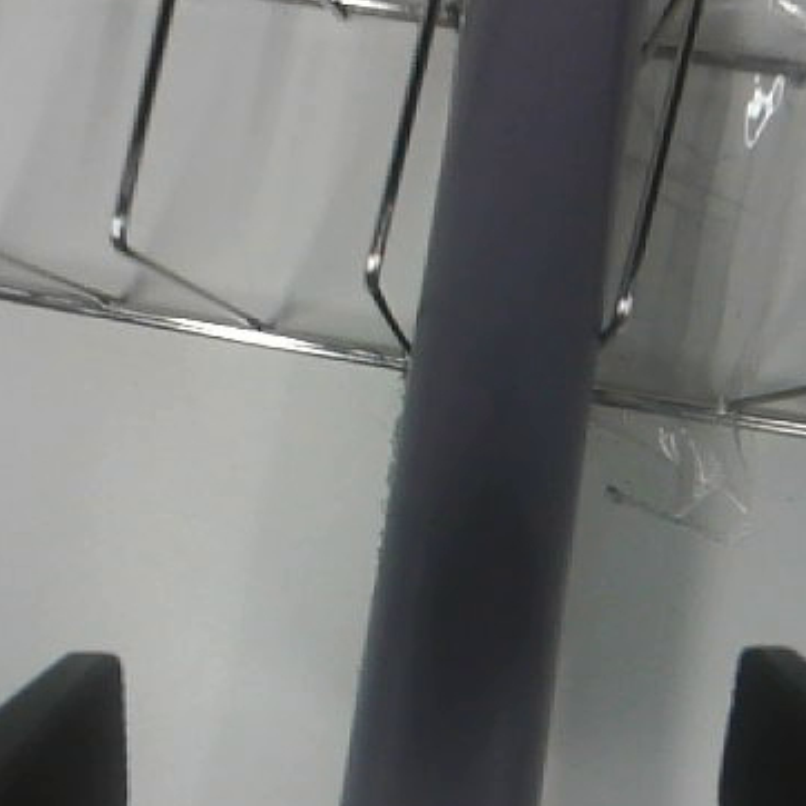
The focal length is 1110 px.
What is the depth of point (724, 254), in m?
0.250
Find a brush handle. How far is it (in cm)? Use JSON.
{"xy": [490, 504], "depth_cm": 17.7}
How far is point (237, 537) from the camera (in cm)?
26.2
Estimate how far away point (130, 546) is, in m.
0.263
